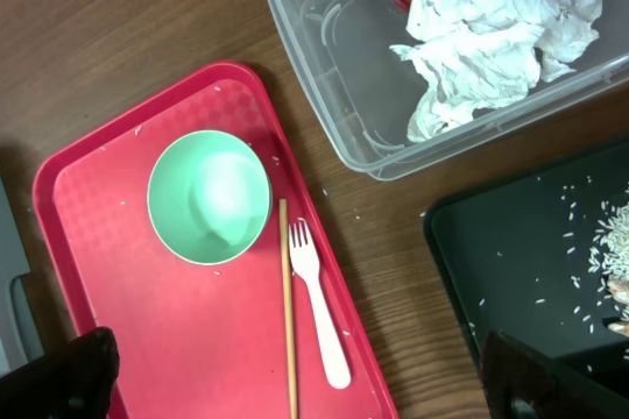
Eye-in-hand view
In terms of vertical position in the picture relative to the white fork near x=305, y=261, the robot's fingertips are further down.
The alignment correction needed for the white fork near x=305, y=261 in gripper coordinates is 0.006 m right and 0.120 m down.
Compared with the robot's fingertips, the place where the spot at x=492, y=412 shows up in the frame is lower.
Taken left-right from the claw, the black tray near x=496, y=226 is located 0.168 m right.
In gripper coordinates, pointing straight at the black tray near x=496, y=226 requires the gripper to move down.
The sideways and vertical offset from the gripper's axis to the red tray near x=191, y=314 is 0.112 m left and 0.192 m down.
